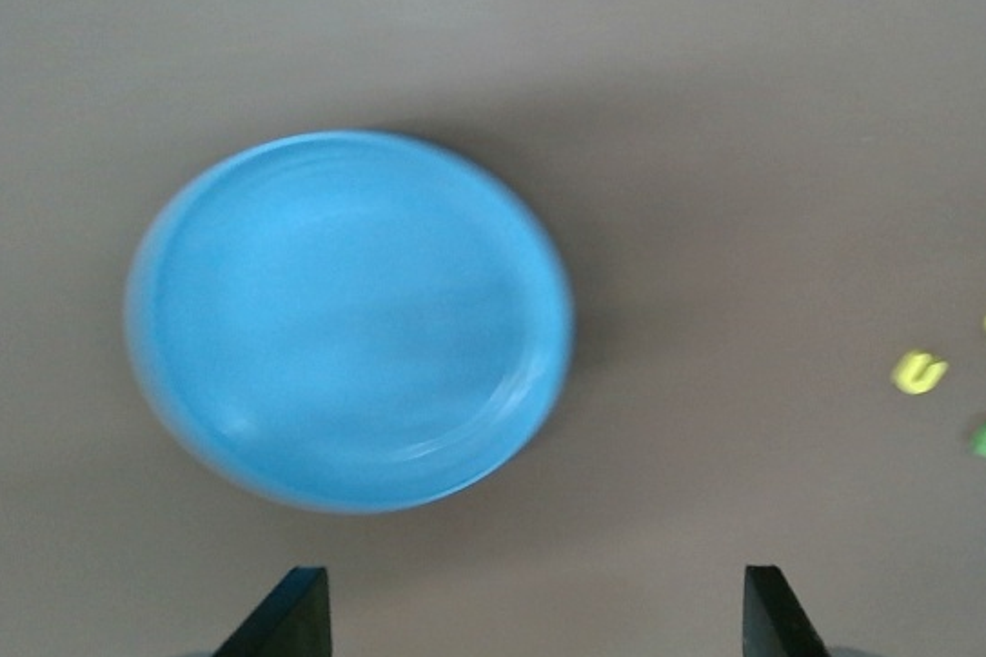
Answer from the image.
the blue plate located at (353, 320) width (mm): 219
